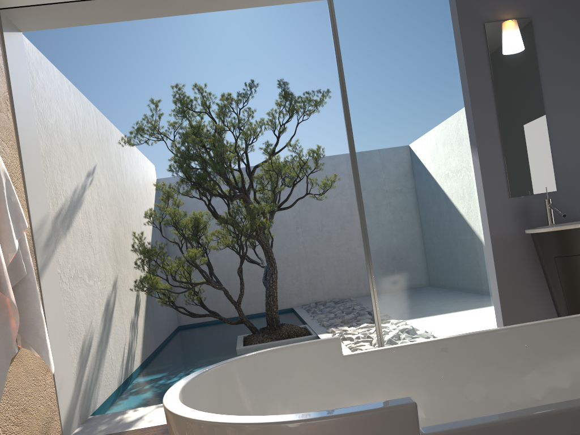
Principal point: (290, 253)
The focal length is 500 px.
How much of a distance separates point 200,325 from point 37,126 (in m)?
5.92

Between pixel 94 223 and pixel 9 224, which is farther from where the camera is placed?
pixel 94 223

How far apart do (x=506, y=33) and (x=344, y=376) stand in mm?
2961

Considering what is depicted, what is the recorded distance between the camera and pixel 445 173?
3698 mm

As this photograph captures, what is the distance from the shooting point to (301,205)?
9508mm

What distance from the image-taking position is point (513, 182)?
361cm

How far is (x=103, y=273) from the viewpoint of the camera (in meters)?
5.00

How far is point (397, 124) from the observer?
367 cm

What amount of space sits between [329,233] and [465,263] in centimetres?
588

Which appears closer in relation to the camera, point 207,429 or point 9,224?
point 207,429

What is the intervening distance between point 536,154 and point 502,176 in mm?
298

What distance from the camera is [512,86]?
11.9 feet

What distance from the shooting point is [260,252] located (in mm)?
9428

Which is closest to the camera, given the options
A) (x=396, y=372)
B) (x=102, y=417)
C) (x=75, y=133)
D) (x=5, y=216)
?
(x=396, y=372)

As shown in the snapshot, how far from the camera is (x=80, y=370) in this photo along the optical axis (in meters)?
3.96

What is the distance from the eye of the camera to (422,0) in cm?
369

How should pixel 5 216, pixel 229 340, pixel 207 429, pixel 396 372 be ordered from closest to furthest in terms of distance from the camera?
pixel 207 429 → pixel 396 372 → pixel 5 216 → pixel 229 340

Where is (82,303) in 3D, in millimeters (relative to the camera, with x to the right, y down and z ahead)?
(-1754, 423, 4233)

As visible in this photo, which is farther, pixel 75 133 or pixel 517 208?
pixel 75 133

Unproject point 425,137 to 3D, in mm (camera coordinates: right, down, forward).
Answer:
(998, -857, 3686)

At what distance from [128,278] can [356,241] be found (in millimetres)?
4865

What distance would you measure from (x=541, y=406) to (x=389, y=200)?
2.65 metres

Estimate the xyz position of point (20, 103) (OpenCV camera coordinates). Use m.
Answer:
(-1.91, -1.06, 3.54)
